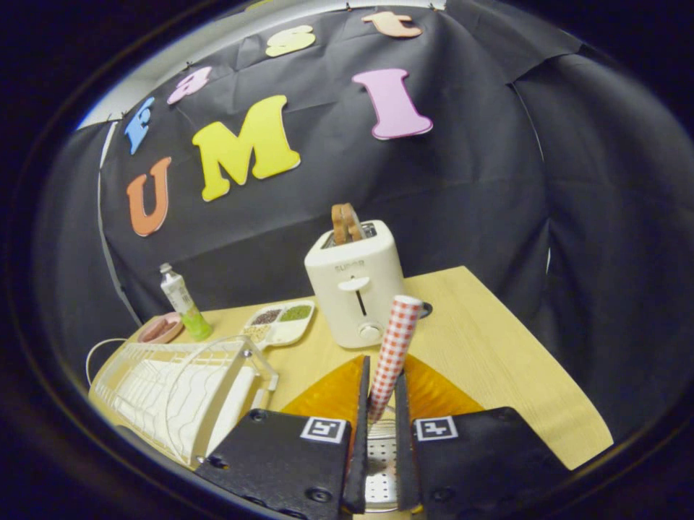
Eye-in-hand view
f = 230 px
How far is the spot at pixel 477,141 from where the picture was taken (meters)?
Approx. 0.466 meters.
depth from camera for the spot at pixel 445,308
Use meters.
Approx. 0.372 meters.
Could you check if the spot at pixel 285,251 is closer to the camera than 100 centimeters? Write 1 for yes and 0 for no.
1
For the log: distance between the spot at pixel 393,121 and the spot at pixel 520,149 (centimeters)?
Approx. 36.9 centimeters.
